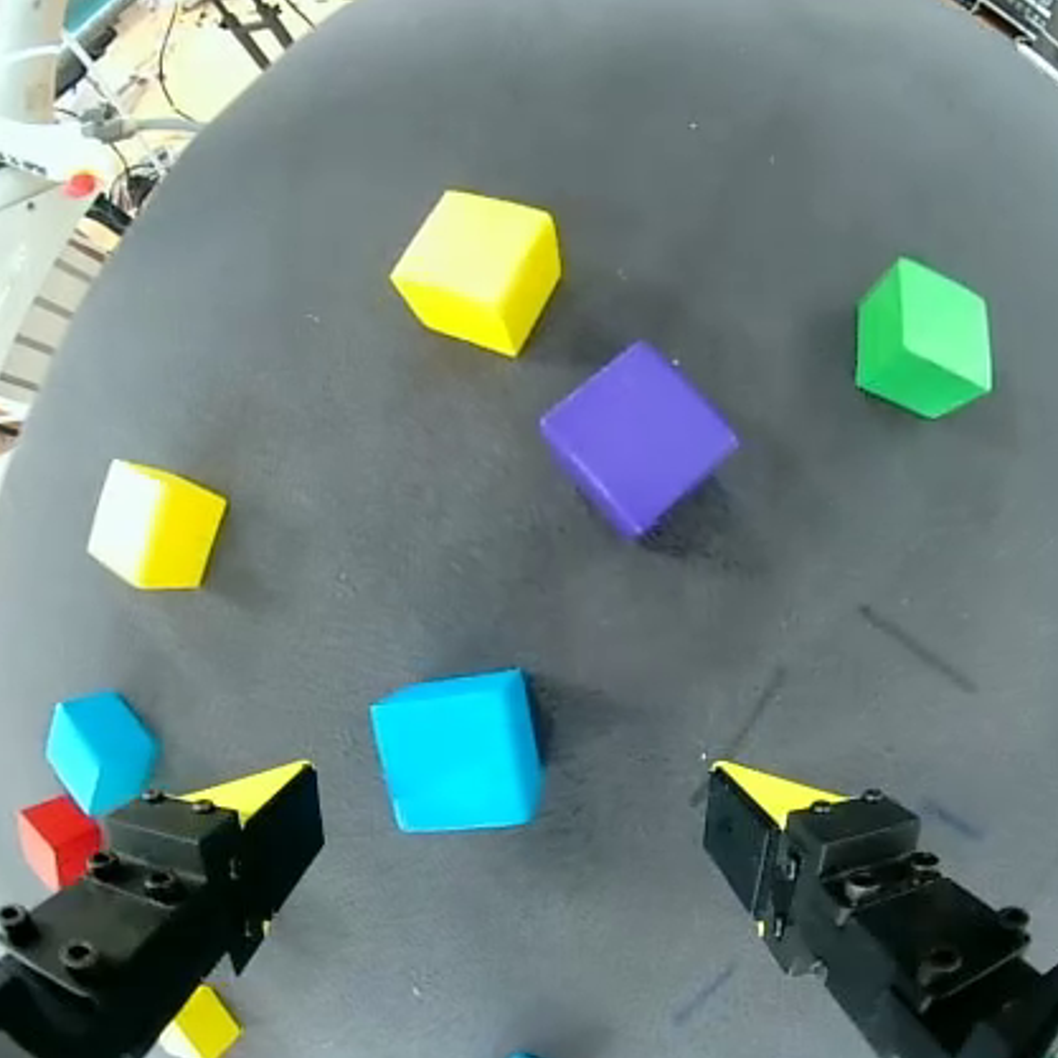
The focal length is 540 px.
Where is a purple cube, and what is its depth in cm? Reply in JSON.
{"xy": [635, 437], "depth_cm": 10.2}
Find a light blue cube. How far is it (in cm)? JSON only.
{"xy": [457, 747], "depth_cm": 10.7}
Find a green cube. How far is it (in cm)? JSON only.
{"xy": [924, 336], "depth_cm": 9.4}
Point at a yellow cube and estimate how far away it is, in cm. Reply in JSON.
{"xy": [475, 270], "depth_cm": 10.7}
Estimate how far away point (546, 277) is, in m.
0.12
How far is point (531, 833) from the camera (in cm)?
13.4
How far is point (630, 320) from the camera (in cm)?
13.1
